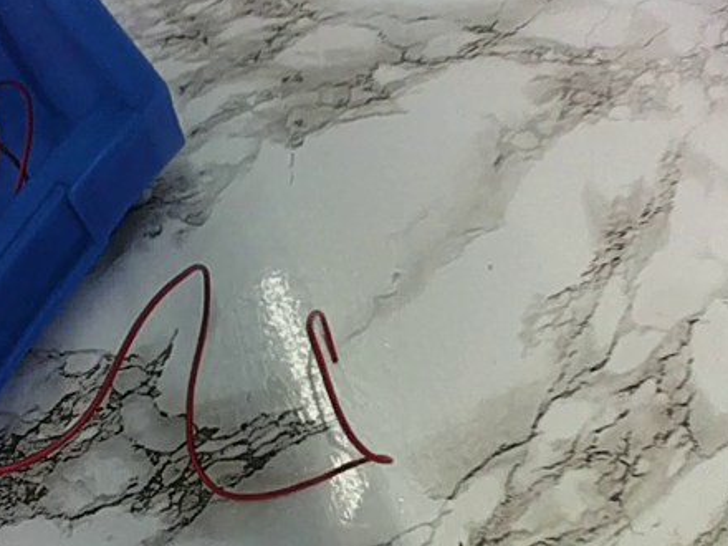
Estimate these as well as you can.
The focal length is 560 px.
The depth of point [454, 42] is 22 cm.
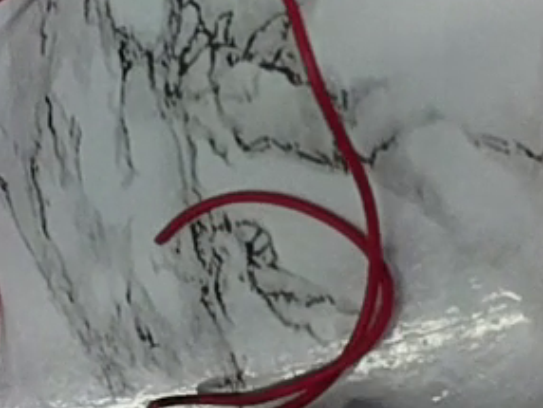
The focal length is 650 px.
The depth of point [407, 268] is 10 cm.
